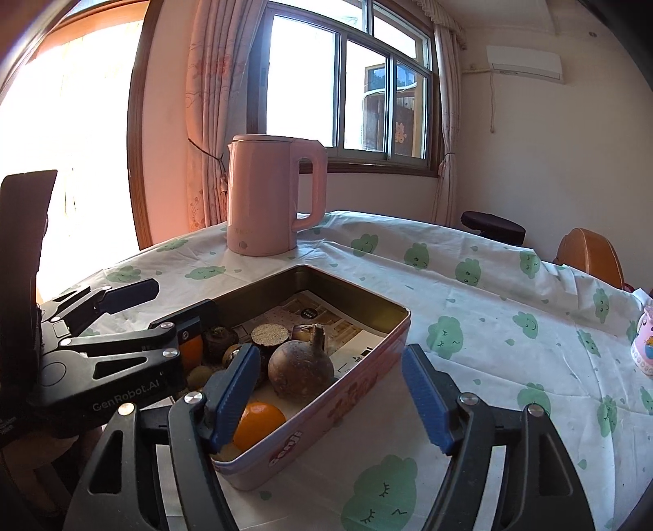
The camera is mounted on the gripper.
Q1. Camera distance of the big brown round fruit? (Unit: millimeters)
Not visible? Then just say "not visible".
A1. 161 mm.

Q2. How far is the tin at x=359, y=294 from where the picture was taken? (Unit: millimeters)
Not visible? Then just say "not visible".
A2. 256 mm.

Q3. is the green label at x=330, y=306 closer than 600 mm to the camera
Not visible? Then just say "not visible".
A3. not visible

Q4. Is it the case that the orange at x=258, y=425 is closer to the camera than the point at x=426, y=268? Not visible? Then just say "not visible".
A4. Yes.

